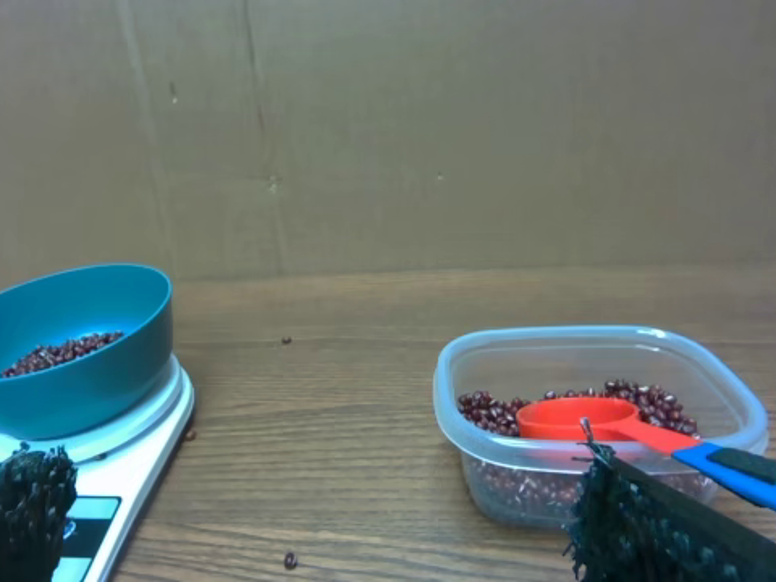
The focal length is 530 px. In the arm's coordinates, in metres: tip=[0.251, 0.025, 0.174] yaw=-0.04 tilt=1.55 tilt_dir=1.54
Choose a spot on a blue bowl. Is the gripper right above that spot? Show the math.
Blue bowl: pixel (41, 404)
Where the gripper would land: below the image
Offset right in the image ≈ -0.187 m
Offset up in the image ≈ 0.180 m
Image right, in the arm's axes = (cos(yaw), sin(yaw)) = (cos(-0.04), sin(-0.04)) = (0.999, -0.040)
Image up, in the arm's axes = (-sin(yaw), cos(yaw)) = (0.040, 0.999)
Move = offset right × image right + offset up × image up = -0.187 × (0.999, -0.040) + 0.180 × (0.040, 0.999) = (-0.180, 0.187) m
New position = tip + move = (0.251, 0.025) + (-0.180, 0.187) = (0.071, 0.212) m
Length of the move = √((-0.180)² + 0.187²) = 0.260 m
Lined up (within 0.02 m)? 0.260 ≥ 0.02, so no
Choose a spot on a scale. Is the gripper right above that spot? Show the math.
Scale: pixel (120, 453)
Where the gripper would land: below the image
Offset right in the image ≈ -0.159 m
Offset up in the image ≈ 0.195 m
Image right, in the arm's axes = (cos(yaw), sin(yaw)) = (cos(-0.04), sin(-0.04)) = (0.999, -0.040)
Image up, in the arm's axes = (-sin(yaw), cos(yaw)) = (0.040, 0.999)
Move = offset right × image right + offset up × image up = -0.159 × (0.999, -0.040) + 0.195 × (0.040, 0.999) = (-0.151, 0.201) m
New position = tip + move = (0.251, 0.025) + (-0.151, 0.201) = (0.100, 0.226) m
Length of the move = √((-0.151)² + 0.201²) = 0.251 m
Lined up (within 0.02 m)? 0.251 ≥ 0.02, so no
